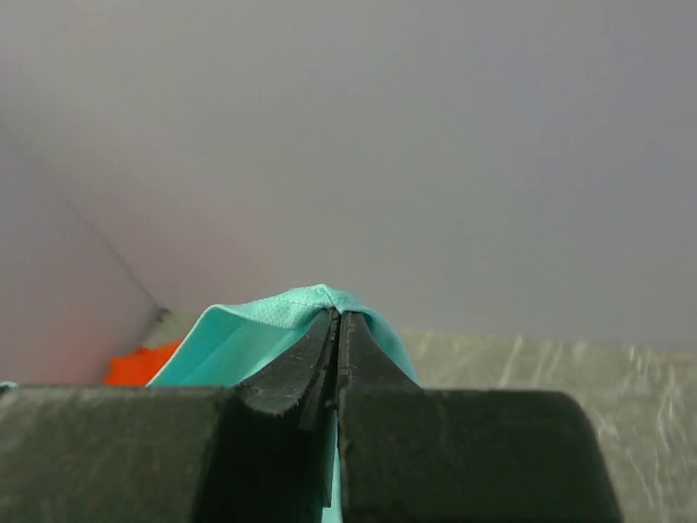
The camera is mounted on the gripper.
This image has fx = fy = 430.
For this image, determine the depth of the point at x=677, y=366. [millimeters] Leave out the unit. 613
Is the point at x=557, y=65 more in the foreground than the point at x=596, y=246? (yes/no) Yes
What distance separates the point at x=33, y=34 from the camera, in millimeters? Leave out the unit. 571
